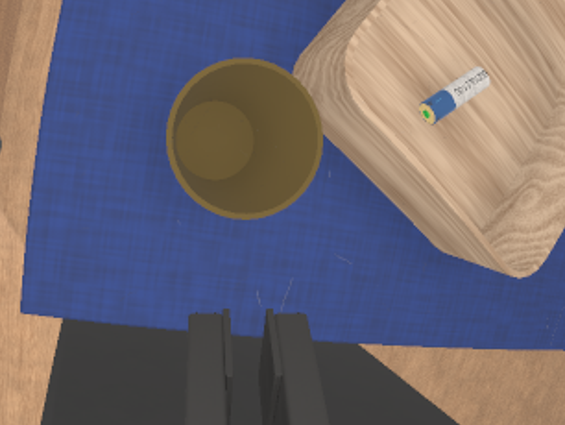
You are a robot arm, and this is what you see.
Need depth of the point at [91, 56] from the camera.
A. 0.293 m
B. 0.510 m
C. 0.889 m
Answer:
A.
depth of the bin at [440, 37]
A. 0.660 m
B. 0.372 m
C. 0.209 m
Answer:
B.
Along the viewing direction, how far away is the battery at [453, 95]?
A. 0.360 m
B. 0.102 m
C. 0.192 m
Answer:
A.
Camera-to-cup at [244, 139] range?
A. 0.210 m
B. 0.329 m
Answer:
B.
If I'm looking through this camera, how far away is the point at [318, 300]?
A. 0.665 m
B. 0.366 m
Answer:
B.
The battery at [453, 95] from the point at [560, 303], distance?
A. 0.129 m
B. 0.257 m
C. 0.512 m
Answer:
B.
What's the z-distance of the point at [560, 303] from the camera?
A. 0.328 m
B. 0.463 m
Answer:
B.
